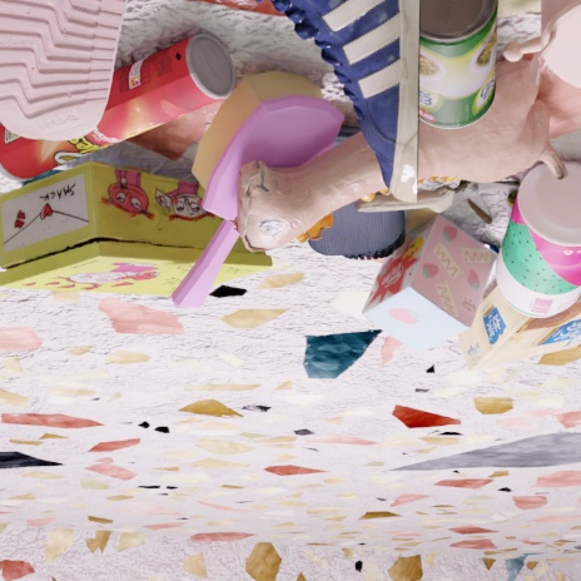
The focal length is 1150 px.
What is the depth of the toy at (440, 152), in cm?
90.5
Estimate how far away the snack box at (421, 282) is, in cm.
114.2
